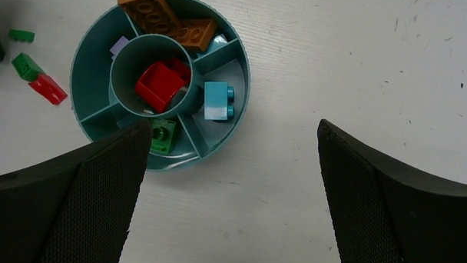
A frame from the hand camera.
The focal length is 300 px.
If the green brick at pixel x=163, y=128 and the green lego at pixel x=28, y=69 exchange spots in this image, where does the green lego at pixel x=28, y=69 sit relative to the green brick at pixel x=163, y=128, right or left?
A. right
B. left
-> A. right
To push the green lego at pixel x=28, y=69 toward the blue brick at pixel x=219, y=94, which side of the green lego at pixel x=28, y=69 does my hand go on, left or right, from the camera's view?
A. right
B. left
-> B. left
